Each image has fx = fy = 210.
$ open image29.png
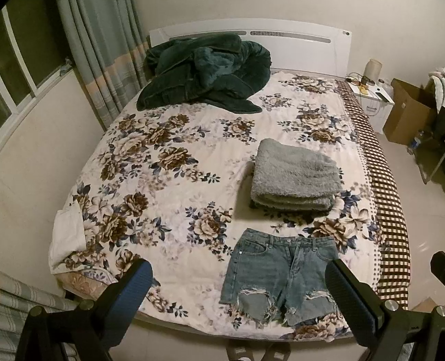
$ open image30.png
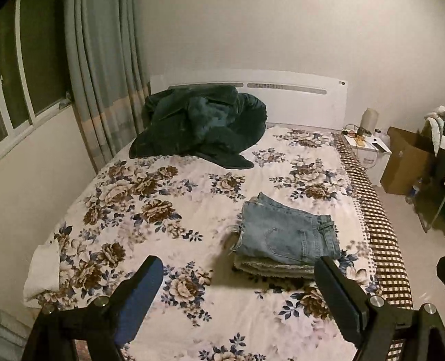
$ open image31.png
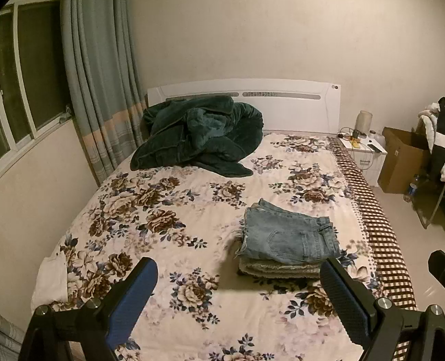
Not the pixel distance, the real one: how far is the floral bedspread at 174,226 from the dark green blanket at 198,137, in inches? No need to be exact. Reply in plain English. approx 23 in
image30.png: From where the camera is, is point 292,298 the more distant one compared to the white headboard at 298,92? No.
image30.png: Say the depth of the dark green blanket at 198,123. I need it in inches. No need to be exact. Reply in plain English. About 48 in.
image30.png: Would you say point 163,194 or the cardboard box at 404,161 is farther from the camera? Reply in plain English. My answer is the cardboard box at 404,161.
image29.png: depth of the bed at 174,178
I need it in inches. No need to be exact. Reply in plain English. Depth: 37 in.
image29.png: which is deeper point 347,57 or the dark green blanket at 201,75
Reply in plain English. Point 347,57 is farther.
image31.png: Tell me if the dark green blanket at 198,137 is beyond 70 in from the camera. No.
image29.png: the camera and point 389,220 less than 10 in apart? No.
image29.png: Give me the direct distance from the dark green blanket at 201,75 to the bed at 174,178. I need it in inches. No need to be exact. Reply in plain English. Close to 27 in.
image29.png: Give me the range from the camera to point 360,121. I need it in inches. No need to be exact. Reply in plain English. Maybe 43 in.
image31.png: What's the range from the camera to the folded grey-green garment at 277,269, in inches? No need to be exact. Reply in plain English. Estimated at 23 in.
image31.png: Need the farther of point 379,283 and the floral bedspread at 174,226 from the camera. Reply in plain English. The floral bedspread at 174,226 is further away.
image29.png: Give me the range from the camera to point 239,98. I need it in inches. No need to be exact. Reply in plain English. Point 239,98 sits about 49 in away.
